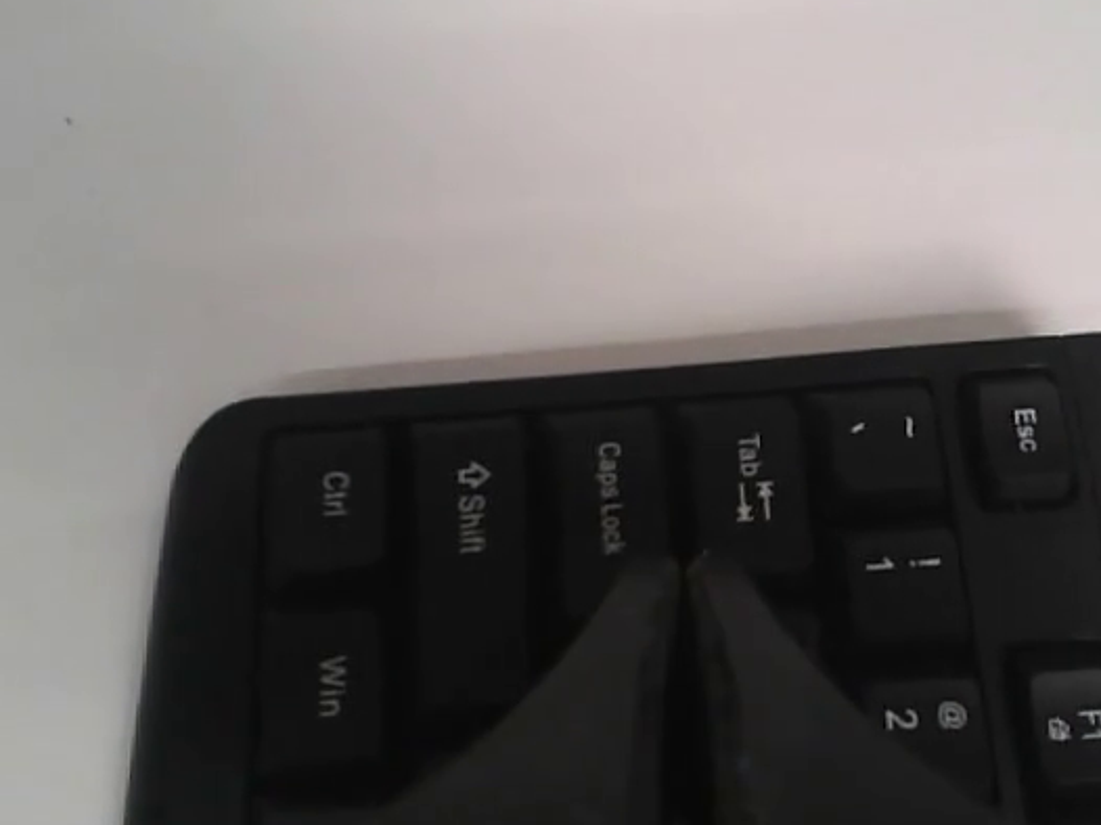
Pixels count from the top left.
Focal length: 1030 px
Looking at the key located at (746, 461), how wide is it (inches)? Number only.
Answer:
0.6
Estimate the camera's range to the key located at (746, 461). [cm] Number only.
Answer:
13.8
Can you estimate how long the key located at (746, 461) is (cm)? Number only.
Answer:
2.3
